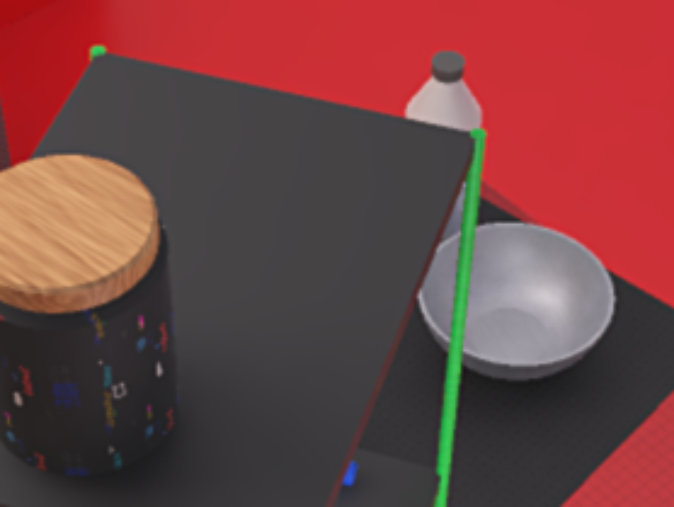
**Question:** closest to cam between the jar at (71, 314) and the spot at (503, 253)?
**Answer:** The jar at (71, 314)

**Question:** If I drew a straight line from the spot at (158, 183) to the jar at (71, 314), how long would it be?
**Answer:** 0.22 m

**Question:** Let me check the distance from the spot at (609, 253) to the spot at (636, 430).
**Answer:** 1.32 m

**Question:** Camera-to-spot at (609, 253) range?
**Answer:** 2.93 m

**Question:** Is the spot at (158, 183) less than 0.6 m away from where the picture was taken? Answer yes or no.
**Answer:** No

**Question:** The spot at (340, 248) vs the spot at (636, 430), which is nearer the lens?
**Answer:** The spot at (340, 248)

**Question:** what is distance of the spot at (449, 297) to the camera
**Answer:** 1.70 m

**Question:** How far back from the lens is the spot at (270, 139)?
**Answer:** 0.97 m

